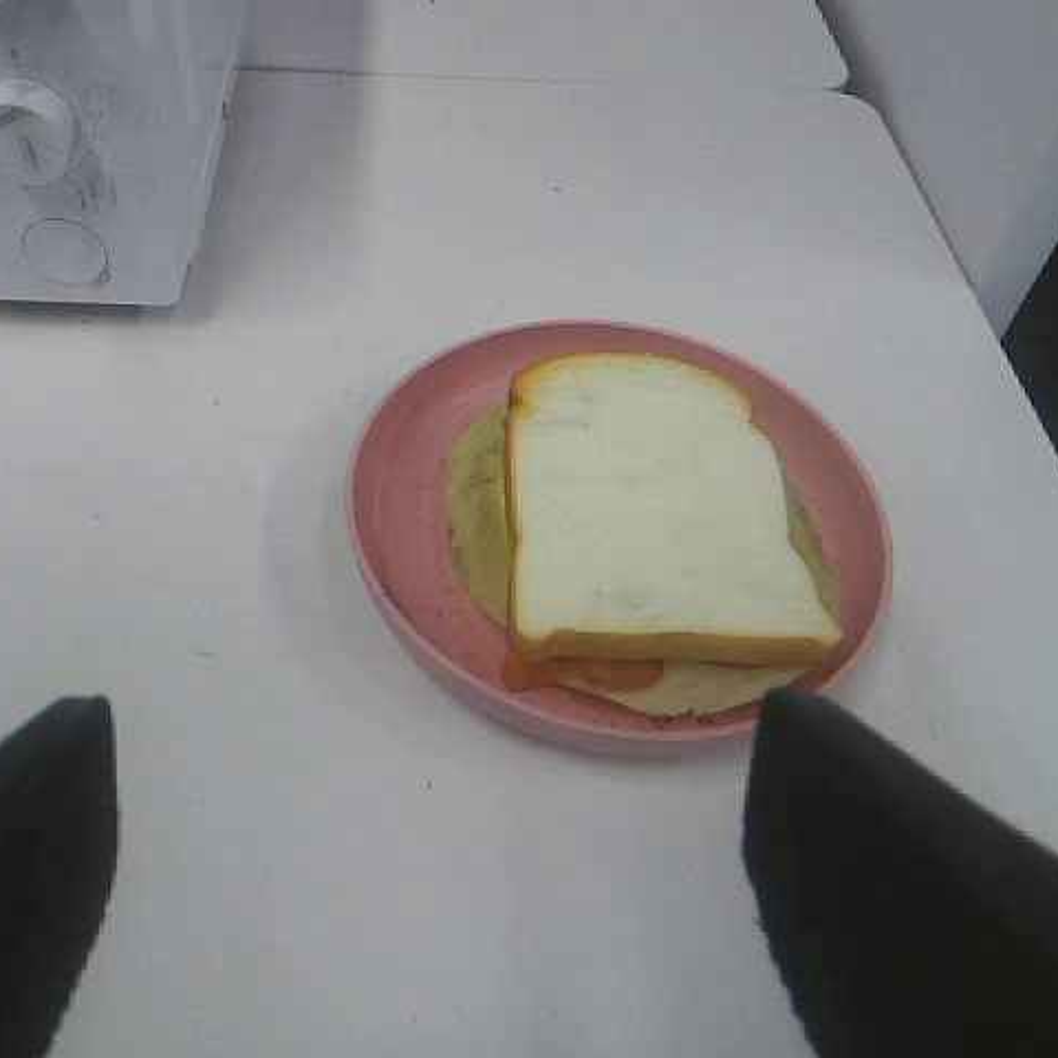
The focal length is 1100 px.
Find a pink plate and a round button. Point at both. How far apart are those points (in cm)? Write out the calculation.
Pink plate: at (397, 512), depth ~ 45.0 cm
Round button: at (65, 252), depth ~ 48.6 cm
Offset in the image plane ~ 18.6 cm
Depth offset = 48.6 - 45.0 = 3.6 cm
Total distance = sqrt(offset in the image plane**2 + depth offset**2) = sqrt(18.6**2 + 3.6**2) = 18.9 cm
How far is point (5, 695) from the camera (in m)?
0.395
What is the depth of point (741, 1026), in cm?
33.2
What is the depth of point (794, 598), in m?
0.372
